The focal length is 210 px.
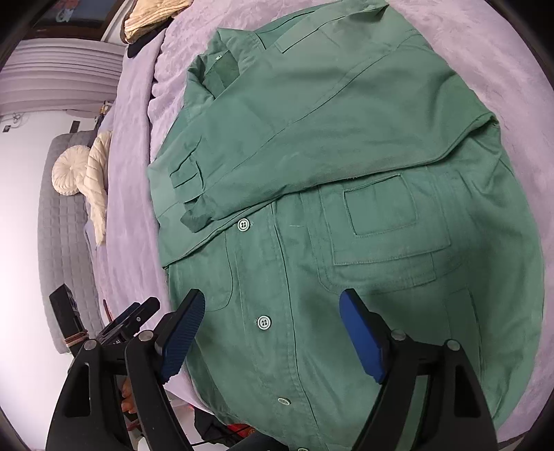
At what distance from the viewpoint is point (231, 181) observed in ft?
0.769

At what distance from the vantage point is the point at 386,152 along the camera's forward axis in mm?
143

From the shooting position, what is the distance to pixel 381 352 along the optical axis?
0.217ft

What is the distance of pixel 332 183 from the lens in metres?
0.183

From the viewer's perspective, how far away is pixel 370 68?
0.409 ft

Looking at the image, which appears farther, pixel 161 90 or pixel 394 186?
pixel 161 90

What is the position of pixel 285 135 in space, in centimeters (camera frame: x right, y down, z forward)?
(1.4, -10.1, 19.5)

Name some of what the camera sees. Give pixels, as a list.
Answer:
- white wall (24, 260)

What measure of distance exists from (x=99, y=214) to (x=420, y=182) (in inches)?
39.65

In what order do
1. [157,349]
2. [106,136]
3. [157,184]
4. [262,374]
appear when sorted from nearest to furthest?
[157,349] → [262,374] → [157,184] → [106,136]

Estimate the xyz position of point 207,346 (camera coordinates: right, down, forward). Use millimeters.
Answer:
(-94, 160, 274)

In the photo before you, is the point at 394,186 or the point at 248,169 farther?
the point at 248,169

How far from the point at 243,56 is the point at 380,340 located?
13.36 inches

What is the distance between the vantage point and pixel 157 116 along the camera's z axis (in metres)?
0.402

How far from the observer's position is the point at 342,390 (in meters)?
0.151

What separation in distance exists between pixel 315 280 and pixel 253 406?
0.682 ft

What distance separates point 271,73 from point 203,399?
52.9 centimetres

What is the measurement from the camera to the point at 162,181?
0.349 m
